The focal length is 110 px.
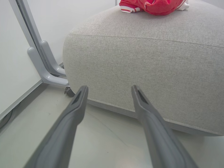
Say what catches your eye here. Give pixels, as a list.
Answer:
- bright red garment (152, 4)

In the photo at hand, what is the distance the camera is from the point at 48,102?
55.7cm

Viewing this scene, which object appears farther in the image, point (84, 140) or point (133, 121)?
point (133, 121)

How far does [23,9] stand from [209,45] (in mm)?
620

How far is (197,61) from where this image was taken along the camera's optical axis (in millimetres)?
211

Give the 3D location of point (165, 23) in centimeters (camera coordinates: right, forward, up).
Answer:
(12.2, 24.7, 13.6)

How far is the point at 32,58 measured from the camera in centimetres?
50.1

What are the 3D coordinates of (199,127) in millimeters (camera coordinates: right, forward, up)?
(232, 293, -115)

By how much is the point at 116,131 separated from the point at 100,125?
0.069 m

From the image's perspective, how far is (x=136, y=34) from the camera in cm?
24.9

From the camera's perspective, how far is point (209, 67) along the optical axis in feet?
0.680

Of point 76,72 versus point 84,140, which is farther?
point 84,140

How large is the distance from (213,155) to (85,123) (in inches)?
17.75

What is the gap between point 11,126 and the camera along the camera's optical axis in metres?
0.465

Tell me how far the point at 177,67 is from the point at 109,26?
7.43 inches

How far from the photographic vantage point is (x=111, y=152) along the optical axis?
383 millimetres

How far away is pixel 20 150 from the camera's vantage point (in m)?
0.395

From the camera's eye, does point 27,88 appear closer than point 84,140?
No
